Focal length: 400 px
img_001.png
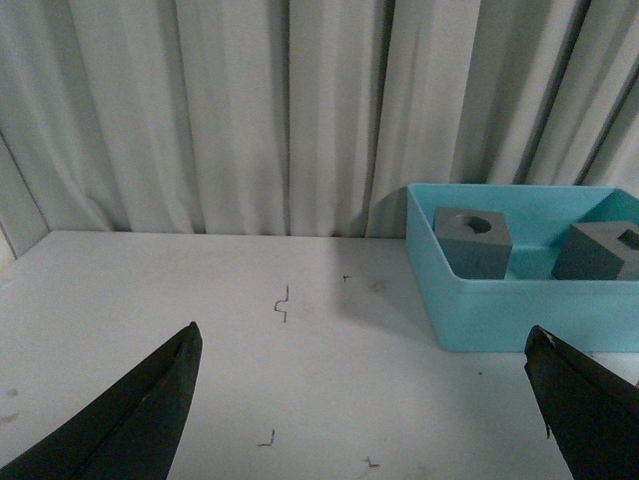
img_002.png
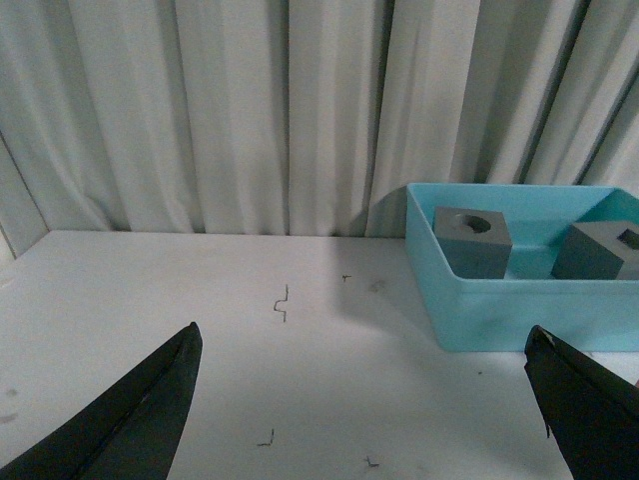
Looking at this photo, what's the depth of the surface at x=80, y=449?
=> 0.062 m
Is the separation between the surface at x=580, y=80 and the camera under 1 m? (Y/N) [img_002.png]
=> Y
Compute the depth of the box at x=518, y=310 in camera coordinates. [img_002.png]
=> 0.393 m
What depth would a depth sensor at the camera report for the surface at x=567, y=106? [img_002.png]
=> 0.516 m
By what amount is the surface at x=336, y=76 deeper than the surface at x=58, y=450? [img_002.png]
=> 0.429 m
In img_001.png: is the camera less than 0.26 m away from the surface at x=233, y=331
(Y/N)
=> N
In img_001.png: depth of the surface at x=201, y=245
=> 0.608 m
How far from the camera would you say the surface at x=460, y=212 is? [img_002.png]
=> 0.528 m
